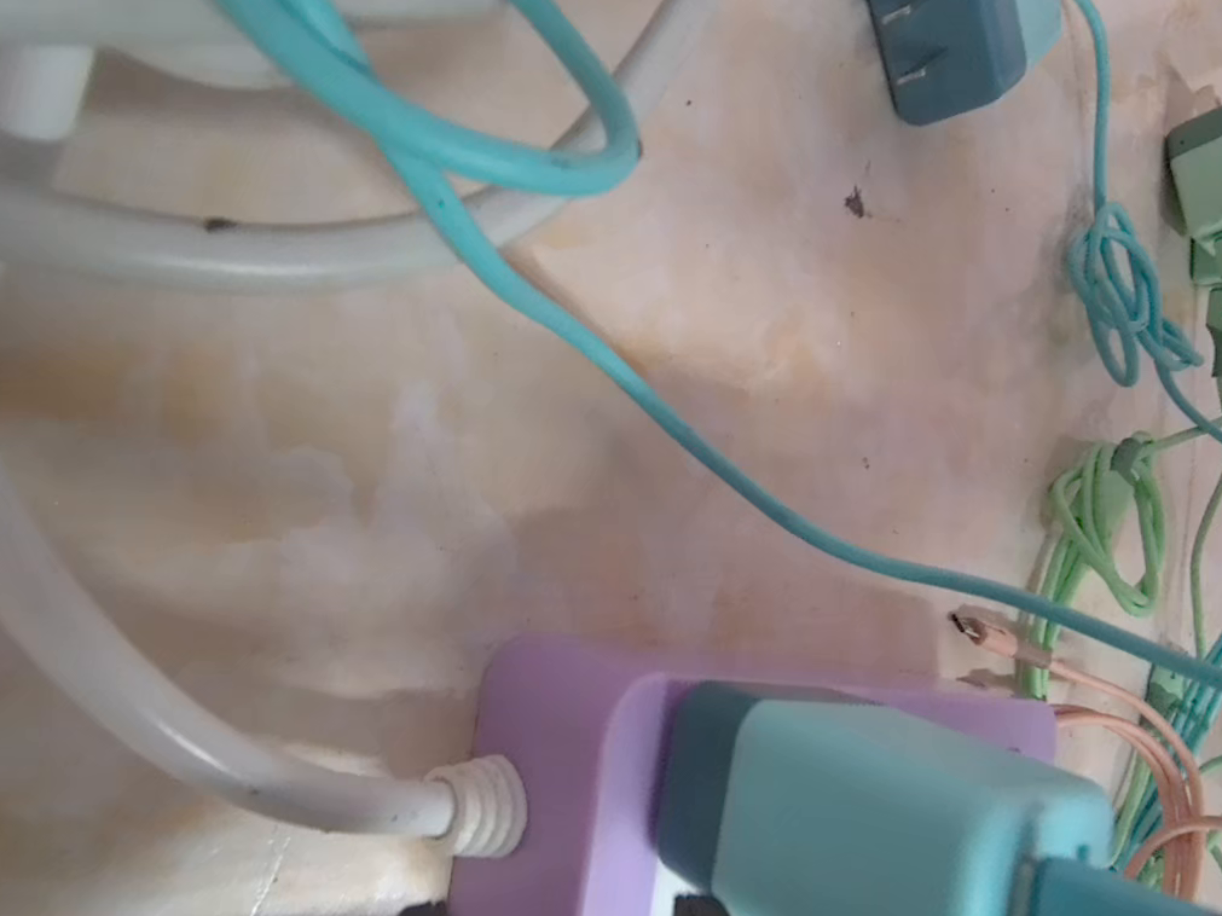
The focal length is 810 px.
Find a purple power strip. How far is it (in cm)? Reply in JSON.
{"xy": [578, 702], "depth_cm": 11.5}
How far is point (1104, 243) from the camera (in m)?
0.282
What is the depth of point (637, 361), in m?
0.154
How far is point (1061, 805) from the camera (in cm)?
8.6
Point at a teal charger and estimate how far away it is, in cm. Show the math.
Position in the image: (859, 829)
Opposite edges: (669, 737), (1009, 907)
Size in pixels = √((1009 - 669)² + (907 - 737)²) = 380 px
Actual size ≈ 4.3 cm
Distance = focal length × actual size / size in pixels = 810 × 4.3 / 380 = 9.2 cm
